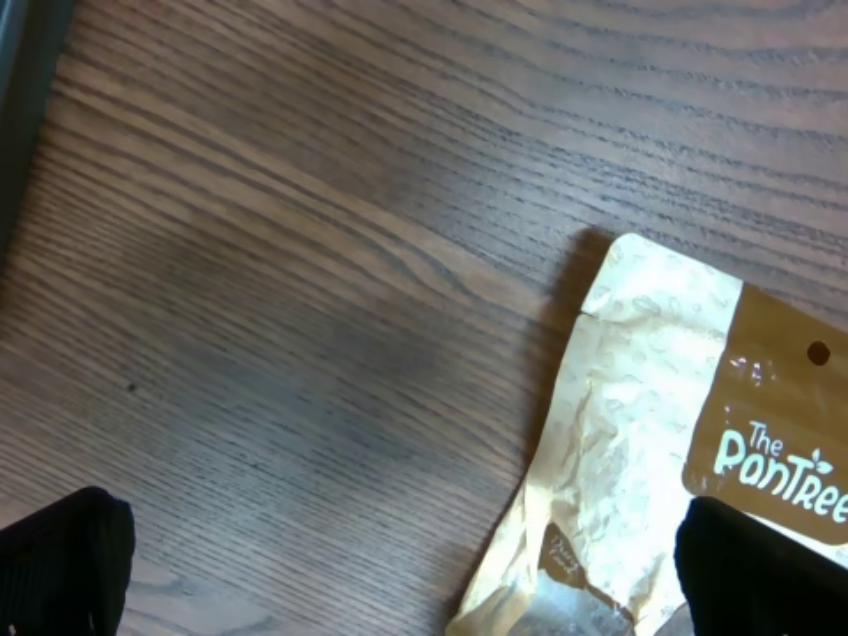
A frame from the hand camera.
Tell me how much farther the gripper must advance to line up with the tan Pantree snack bag at pixel (x=726, y=400). Report lengths in meters. Reply in plain English. 0.073 m ahead.
Test item: indicate whether the tan Pantree snack bag at pixel (x=726, y=400) is located left or right of the gripper. Reply in plain English. My answer: right.
